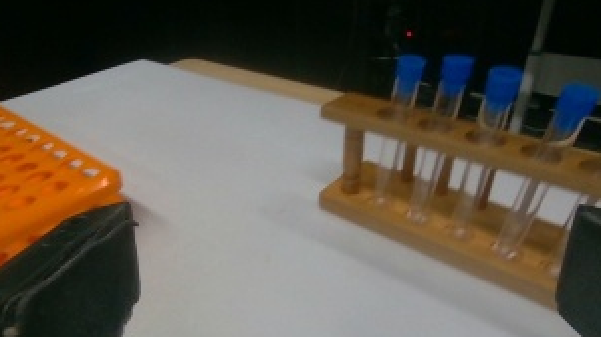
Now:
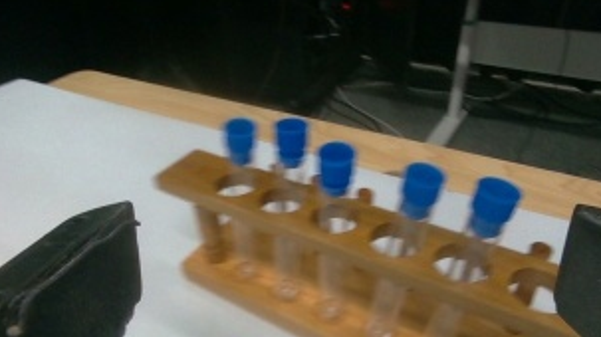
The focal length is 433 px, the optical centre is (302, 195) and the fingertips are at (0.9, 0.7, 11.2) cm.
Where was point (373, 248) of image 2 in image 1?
[525, 158]
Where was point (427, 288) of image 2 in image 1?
[576, 184]
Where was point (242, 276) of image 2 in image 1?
[376, 205]
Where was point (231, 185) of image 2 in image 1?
[389, 114]
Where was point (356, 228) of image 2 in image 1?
[505, 146]
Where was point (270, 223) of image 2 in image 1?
[431, 139]
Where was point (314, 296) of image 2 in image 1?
[444, 222]
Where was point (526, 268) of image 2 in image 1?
out of view
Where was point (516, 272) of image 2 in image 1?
out of view
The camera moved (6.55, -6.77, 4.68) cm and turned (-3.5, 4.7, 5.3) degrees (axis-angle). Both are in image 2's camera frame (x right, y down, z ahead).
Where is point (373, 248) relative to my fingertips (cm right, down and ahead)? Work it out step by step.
In image 1: (525, 158)
Lens distortion: small
Corrected for the turn = (525, 158) rotated by (3.5, -4.7, -5.3) degrees = (478, 115)
Shift in y = 115 - 248 = -133 px
Pixels from centre = 115 - 195 = -80 px
Depth = (focal length * move down - pixels from centre * move ahead) / shift = (433 * (-6.77) - (-80) * 4.68) / (-133) = (-2931.41 - (-374.4)) / (-133) = -2557.01 / (-133) = 19.2 cm
Right of the camera = (x - centre x) * depth / focal length = (373 - 302) * 19.2 / 433 = 3.1 cm
Down from the camera = (y - centre y) * depth / focal length = (248 - 195) * 19.2 / 433 = 2.4 cm
From the fingertips = (right, down, depth) - fingertips = (3.1, 2.4, 19.2) - (0.9, 0.7, 11.2) = (2.2, 1.7, 8.0) cm
Between the fingers? no
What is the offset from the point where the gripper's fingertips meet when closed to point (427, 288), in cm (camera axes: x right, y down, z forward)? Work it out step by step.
In image 1: (576, 184)
Lens distortion: small
Corrected for the turn = (576, 184) rotated by (3.5, -4.7, -5.3) degrees = (527, 136)
Shift in y = 136 - 288 = -152 px
Pixels from centre = 136 - 195 = -59 px
Depth = (focal length * move down - pixels from centre * move ahead) / shift = (433 * (-6.77) - (-59) * 4.68) / (-152) = (-2931.41 - (-276.12)) / (-152) = -2655.29 / (-152) = 17.5 cm
Right of the camera = (x - centre x) * depth / focal length = (427 - 302) * 17.5 / 433 = 5.1 cm
Down from the camera = (y - centre y) * depth / focal length = (288 - 195) * 17.5 / 433 = 3.8 cm
From the fingertips = (right, down, depth) - fingertips = (5.1, 3.8, 17.5) - (0.9, 0.7, 11.2) = (4.2, 3.1, 6.3) cm
Between the fingers? no
